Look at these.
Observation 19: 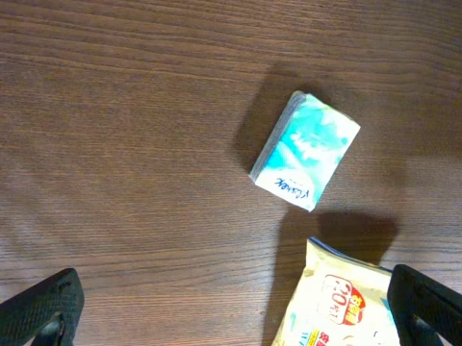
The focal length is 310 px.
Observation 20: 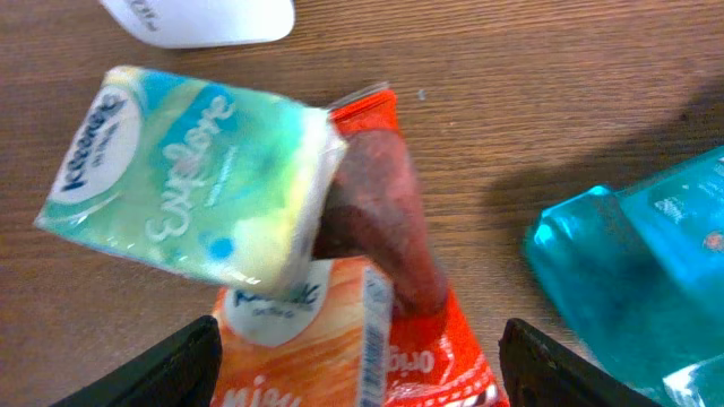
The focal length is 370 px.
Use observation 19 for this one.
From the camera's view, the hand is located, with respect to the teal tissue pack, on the left.
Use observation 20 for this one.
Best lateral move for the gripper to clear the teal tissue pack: right.
